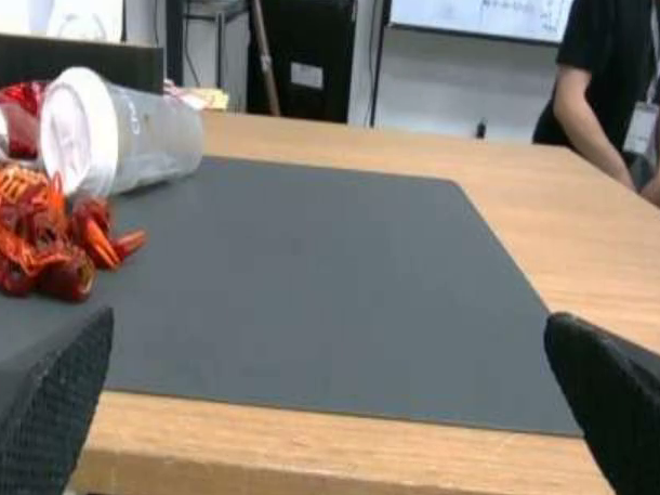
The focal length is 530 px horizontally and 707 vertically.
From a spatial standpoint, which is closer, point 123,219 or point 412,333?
point 412,333

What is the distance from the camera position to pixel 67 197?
0.427 m

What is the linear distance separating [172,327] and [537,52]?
2981 millimetres

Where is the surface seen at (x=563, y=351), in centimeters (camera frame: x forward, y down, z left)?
(11.8, 1.7, -5.0)

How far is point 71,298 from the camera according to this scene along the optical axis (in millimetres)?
317

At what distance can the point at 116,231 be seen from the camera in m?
0.413

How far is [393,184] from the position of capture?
1.959ft

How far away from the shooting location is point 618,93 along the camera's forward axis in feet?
5.661

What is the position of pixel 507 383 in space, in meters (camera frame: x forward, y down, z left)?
(0.296, 0.057, -0.097)

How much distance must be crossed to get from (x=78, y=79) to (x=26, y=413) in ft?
1.306

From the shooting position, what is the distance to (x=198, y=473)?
22.5 centimetres

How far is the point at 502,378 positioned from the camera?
0.299 m

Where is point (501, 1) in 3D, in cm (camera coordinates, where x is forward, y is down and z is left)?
(259.7, -85.0, -78.8)

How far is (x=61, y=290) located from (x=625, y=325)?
1.211ft

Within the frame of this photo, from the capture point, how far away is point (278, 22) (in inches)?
108.11

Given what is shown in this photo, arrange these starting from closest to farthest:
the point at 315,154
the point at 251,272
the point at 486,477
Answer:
the point at 486,477 → the point at 251,272 → the point at 315,154

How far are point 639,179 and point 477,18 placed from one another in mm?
1077

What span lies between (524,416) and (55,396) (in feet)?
0.788

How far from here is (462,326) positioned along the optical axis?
1.129ft

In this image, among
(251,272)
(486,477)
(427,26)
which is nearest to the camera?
(486,477)

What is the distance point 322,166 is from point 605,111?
1.445 meters

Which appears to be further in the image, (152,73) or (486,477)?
(152,73)

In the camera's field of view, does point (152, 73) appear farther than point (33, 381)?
Yes
